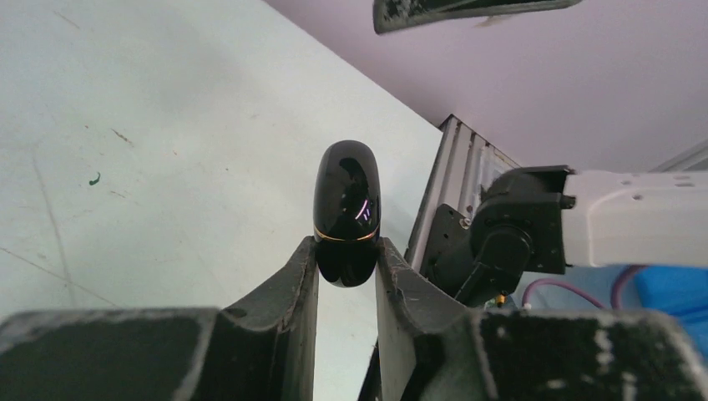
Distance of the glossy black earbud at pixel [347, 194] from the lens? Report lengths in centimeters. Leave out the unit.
11.9
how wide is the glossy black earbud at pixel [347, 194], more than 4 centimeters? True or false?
False.
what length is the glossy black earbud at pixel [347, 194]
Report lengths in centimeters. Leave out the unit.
5.4
